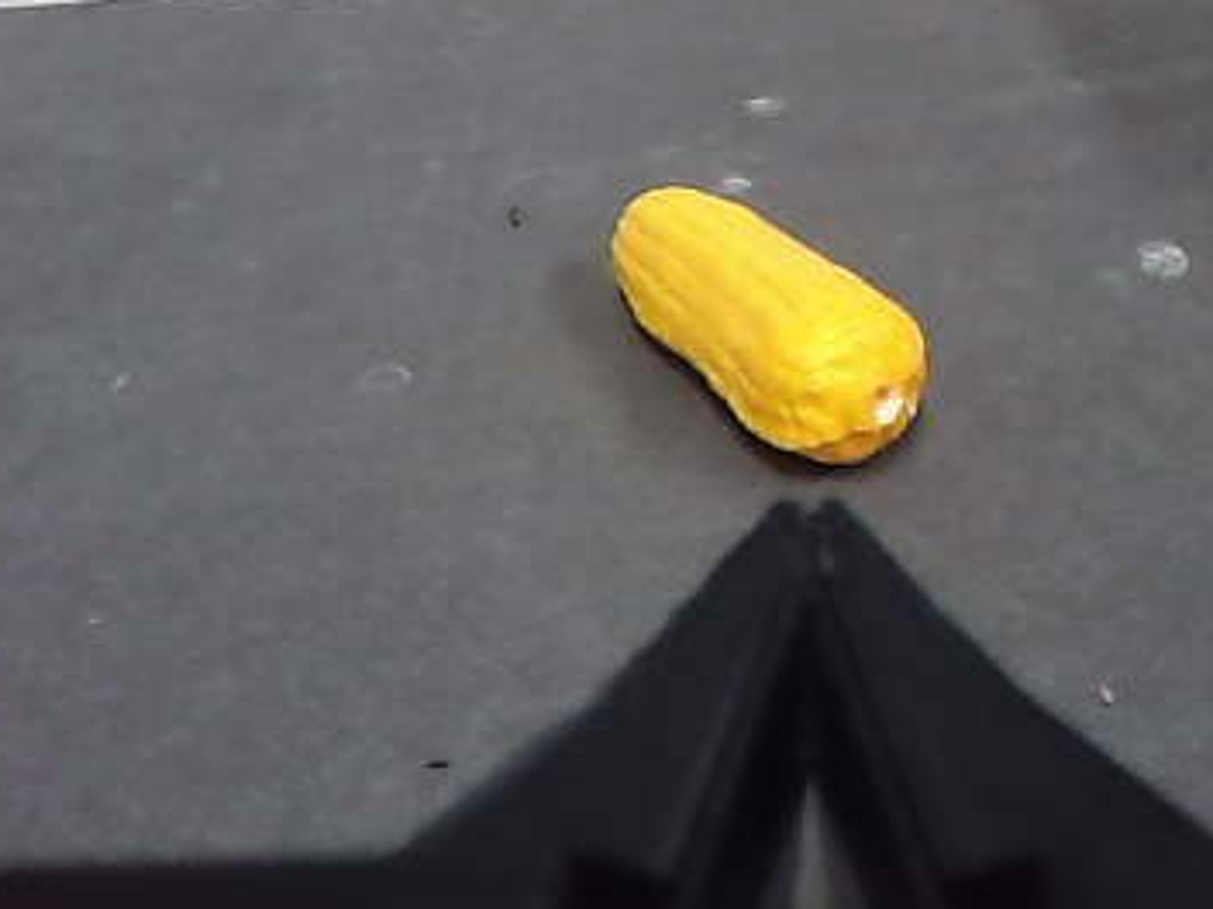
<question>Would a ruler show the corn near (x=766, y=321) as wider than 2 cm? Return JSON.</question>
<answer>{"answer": true}</answer>
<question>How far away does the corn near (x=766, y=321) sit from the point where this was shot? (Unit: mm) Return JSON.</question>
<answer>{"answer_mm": 382}</answer>
